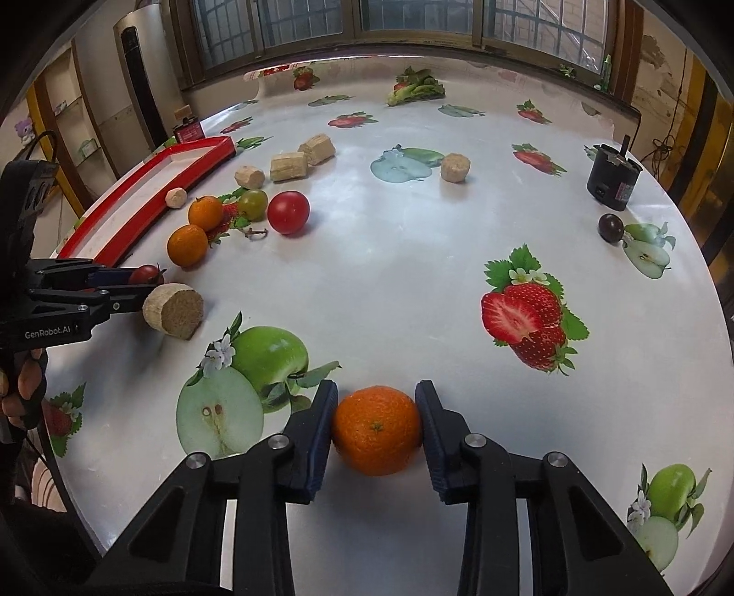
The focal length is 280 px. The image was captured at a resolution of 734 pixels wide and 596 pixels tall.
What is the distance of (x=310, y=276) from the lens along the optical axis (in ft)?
0.579

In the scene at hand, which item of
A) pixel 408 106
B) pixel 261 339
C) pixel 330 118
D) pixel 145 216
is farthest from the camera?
pixel 408 106

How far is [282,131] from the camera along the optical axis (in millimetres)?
349

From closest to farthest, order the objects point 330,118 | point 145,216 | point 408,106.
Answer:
point 145,216, point 330,118, point 408,106

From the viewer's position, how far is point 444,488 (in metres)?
0.064

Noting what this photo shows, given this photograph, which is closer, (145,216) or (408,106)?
(145,216)

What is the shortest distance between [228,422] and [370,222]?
165 millimetres

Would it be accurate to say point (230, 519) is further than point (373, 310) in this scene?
No

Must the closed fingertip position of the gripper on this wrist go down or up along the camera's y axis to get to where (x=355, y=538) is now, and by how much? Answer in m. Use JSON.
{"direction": "down", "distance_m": 0.061}

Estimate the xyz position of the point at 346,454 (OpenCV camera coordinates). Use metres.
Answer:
(-0.010, 0.051, 0.095)

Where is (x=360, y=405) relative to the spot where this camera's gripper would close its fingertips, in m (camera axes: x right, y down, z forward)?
(-0.006, -0.004, -0.031)

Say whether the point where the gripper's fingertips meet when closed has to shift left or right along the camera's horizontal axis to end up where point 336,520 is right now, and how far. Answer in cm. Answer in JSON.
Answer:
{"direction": "left", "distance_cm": 1.8}

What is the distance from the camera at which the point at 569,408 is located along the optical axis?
11.8 centimetres

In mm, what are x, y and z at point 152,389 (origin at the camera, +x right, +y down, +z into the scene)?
(-142, 47, 135)

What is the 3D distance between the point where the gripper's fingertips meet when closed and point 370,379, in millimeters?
10

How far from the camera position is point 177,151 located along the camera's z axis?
0.339m

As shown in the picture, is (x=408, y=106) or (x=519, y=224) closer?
(x=519, y=224)

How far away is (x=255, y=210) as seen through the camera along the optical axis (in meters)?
0.206

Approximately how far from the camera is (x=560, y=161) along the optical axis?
0.916 feet

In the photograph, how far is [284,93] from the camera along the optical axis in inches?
20.80

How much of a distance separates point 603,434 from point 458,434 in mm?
107

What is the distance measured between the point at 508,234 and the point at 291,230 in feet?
0.530

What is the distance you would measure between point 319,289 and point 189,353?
94 millimetres

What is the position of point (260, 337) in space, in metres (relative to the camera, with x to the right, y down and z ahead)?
(-0.065, 0.013, 0.153)

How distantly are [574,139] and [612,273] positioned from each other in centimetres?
38.0

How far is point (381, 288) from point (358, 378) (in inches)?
2.24

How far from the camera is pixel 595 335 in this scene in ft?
0.459
